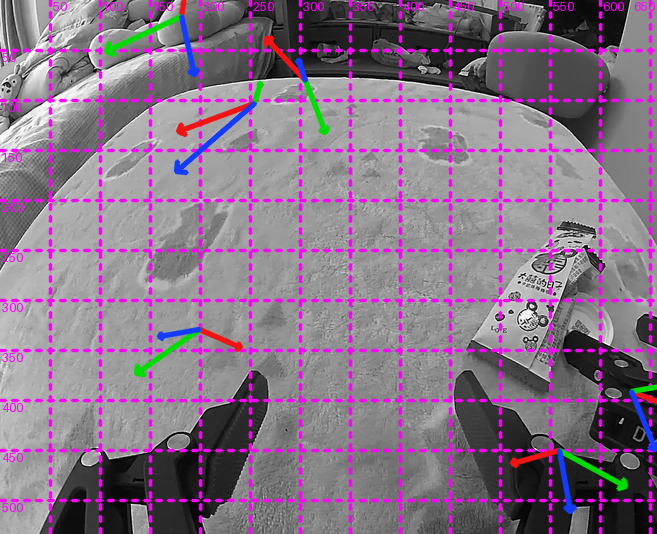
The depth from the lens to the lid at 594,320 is 5.7 inches.
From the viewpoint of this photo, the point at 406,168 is 10.1 inches away.
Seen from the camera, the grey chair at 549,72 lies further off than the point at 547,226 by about 13.4 inches.
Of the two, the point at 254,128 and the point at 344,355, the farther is the point at 254,128.
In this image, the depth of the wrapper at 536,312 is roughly 5.4 inches.
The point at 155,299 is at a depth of 7.0 inches.
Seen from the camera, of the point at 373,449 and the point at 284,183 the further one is the point at 284,183.
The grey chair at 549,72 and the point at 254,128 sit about 28.6 inches from each other.
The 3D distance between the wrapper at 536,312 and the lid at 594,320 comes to 2.2 inches.
